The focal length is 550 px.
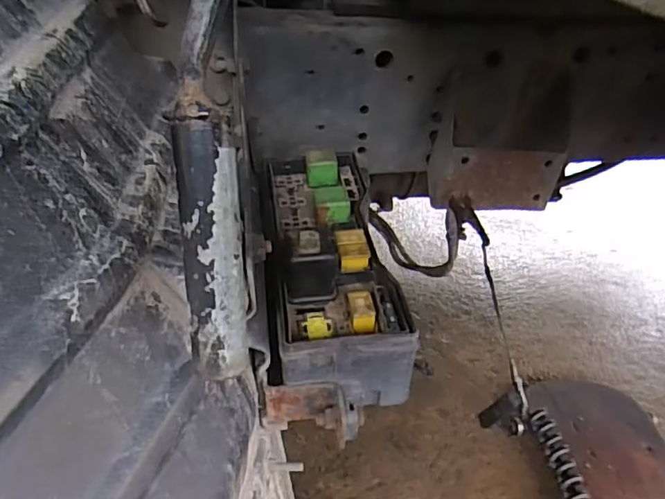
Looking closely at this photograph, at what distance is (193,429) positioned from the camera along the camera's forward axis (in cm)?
28.0

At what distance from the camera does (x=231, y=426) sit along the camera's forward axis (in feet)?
1.006

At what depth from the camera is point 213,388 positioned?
0.959 ft

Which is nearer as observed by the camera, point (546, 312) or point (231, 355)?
point (231, 355)

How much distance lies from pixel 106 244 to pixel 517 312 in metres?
1.217

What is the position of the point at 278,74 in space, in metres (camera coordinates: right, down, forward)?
(-0.056, -0.180, 0.571)

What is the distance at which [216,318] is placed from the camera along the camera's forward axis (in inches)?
7.81

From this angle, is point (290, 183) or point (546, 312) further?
point (546, 312)

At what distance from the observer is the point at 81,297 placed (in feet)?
0.732

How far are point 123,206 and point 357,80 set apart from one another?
38.8 centimetres

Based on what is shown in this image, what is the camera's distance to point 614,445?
0.956 meters

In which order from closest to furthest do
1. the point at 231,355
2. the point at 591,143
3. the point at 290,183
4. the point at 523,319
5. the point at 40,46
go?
1. the point at 231,355
2. the point at 40,46
3. the point at 290,183
4. the point at 591,143
5. the point at 523,319

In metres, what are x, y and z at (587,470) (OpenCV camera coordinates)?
(0.416, 0.359, 0.902)

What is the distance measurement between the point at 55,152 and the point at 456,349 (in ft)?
3.522

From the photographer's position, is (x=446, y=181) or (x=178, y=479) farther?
(x=446, y=181)

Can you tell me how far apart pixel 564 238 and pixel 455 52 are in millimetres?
1302

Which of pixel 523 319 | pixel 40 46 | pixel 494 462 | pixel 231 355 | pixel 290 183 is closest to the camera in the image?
pixel 231 355

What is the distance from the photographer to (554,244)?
5.608 ft

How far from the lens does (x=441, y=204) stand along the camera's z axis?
653mm

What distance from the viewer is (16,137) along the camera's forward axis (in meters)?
0.214

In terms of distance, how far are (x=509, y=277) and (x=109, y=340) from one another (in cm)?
133.5

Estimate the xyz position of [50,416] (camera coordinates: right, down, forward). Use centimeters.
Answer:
(-10.8, 6.4, 21.2)

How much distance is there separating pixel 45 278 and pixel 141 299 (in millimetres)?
48
